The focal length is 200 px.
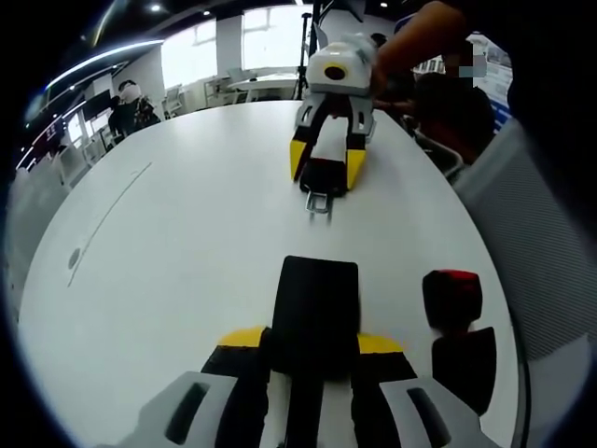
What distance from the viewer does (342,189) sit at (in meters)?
0.213

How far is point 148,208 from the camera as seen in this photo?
198mm

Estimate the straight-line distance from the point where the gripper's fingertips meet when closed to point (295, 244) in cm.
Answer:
8.0

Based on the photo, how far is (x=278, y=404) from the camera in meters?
0.093

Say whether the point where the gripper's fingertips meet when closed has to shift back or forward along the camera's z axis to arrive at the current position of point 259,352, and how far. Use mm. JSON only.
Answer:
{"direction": "back", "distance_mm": 38}

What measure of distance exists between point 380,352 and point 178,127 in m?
0.654

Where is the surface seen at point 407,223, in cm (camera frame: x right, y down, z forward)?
(11.0, -1.5, 19.8)

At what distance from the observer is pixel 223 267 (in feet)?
0.509

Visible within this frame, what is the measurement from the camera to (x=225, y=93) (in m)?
2.923

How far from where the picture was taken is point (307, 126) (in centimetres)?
21.5

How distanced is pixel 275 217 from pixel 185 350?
0.480 feet

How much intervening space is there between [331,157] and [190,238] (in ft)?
0.722

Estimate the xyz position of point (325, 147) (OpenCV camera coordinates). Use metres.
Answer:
(0.028, -0.146, 0.297)

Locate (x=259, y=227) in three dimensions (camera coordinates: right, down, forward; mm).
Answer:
(-46, -10, 185)

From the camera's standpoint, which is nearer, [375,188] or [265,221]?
[265,221]

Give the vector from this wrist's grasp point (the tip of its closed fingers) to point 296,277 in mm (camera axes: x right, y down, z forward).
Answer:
(-10, -34, 1)

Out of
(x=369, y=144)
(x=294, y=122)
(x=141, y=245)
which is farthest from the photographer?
(x=294, y=122)

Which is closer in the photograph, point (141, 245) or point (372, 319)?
point (372, 319)

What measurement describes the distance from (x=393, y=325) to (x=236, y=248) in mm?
146

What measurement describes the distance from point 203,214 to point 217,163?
0.361ft

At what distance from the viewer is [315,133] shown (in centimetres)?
22.8

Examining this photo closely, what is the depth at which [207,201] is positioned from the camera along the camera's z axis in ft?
0.678

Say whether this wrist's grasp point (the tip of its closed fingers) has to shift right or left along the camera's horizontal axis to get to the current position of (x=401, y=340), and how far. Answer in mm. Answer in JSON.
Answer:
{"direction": "right", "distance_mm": 67}

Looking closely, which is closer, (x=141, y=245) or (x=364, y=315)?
(x=364, y=315)

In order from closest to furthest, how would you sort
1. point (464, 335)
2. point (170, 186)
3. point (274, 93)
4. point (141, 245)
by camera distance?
point (464, 335)
point (141, 245)
point (170, 186)
point (274, 93)

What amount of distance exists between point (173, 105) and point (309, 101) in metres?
4.100

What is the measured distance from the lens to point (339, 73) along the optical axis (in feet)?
0.547
